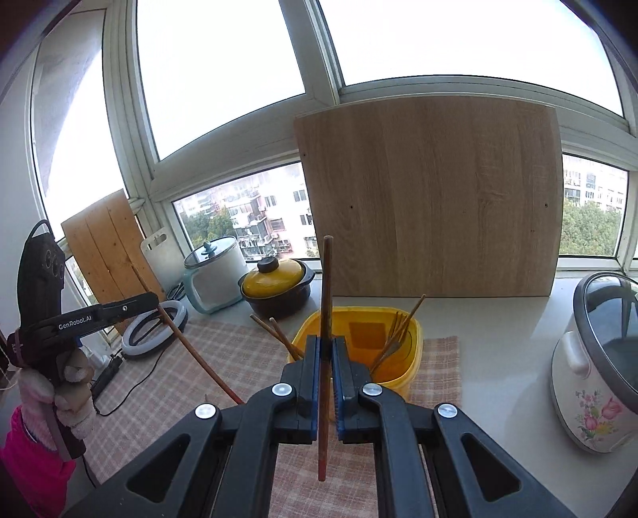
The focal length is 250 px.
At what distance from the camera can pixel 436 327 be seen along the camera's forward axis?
1.396ft

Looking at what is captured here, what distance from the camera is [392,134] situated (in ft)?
1.24

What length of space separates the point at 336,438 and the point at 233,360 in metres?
0.28

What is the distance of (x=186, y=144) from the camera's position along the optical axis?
1.914ft

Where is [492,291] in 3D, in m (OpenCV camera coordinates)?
(0.369, 0.031, 0.436)

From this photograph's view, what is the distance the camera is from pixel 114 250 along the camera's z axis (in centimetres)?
58.9

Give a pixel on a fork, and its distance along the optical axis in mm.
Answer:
(393, 334), 298 mm

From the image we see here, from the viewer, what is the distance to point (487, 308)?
42.2 cm

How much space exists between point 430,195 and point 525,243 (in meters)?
0.23

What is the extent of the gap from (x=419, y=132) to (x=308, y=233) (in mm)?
413

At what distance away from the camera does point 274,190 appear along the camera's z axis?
0.65 metres

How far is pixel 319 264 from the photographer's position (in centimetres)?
69.2

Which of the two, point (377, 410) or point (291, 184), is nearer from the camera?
point (377, 410)

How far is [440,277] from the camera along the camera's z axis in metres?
0.47

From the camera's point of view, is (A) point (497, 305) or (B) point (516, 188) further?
(A) point (497, 305)

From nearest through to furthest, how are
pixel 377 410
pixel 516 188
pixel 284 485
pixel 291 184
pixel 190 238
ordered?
pixel 377 410 → pixel 284 485 → pixel 516 188 → pixel 291 184 → pixel 190 238

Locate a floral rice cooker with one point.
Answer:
(593, 379)

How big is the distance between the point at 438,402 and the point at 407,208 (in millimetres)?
345

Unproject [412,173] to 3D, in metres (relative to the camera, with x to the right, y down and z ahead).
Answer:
(0.168, -0.191, 0.401)
